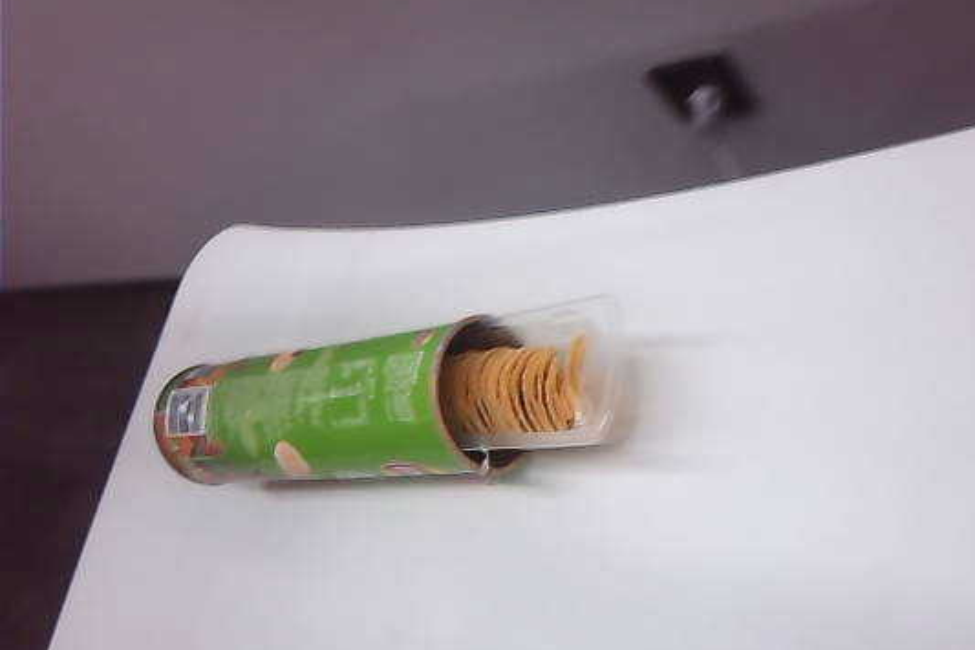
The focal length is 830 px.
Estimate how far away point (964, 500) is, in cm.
28.1
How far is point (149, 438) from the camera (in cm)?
58.3
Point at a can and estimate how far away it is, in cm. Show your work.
Pixel: (339, 411)
Endpoints: (331, 347), (339, 478)
Apparent size = √((339 - 331)² + (478 - 347)²) = 131 px
Actual size ≈ 6.2 cm
Distance = focal length · actual size / apparent size = 830 · 6.2 / 131 = 39.3 cm
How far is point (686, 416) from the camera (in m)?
0.35
